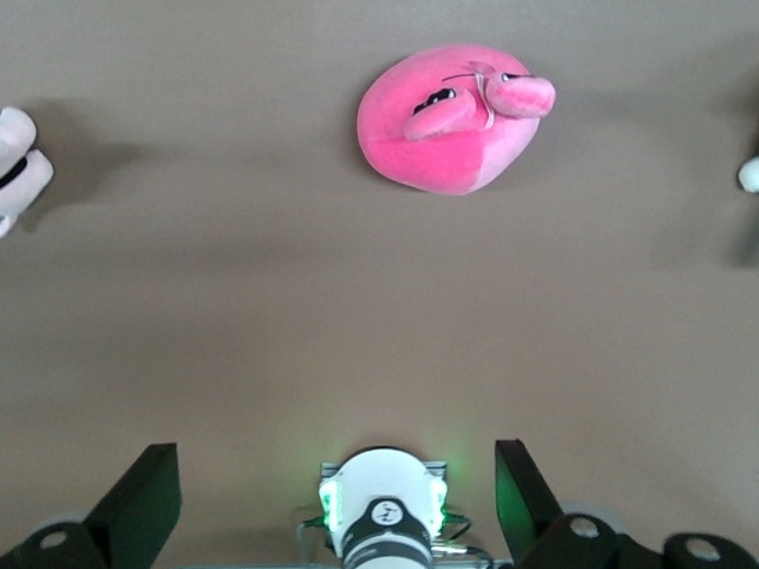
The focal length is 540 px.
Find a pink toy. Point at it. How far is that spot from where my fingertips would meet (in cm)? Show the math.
Where the fingertips would meet: at (337, 449), depth ~ 16.4 cm
Pink toy: at (450, 114), depth ~ 46.3 cm
Forward = object depth - fingertip depth = 46.3 - 16.4 = 29.9 cm
Right of the fingertips ~ 7.8 cm
Down from the fingertips ~ -18.1 cm
Straight-line distance = sqrt(forward**2 + right**2 + down**2) = sqrt(29.9**2 + 7.8**2 + (-18.1)**2) = 35.8 cm
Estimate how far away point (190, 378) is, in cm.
73.3
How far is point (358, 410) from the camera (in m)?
0.760
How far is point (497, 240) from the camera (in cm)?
67.9
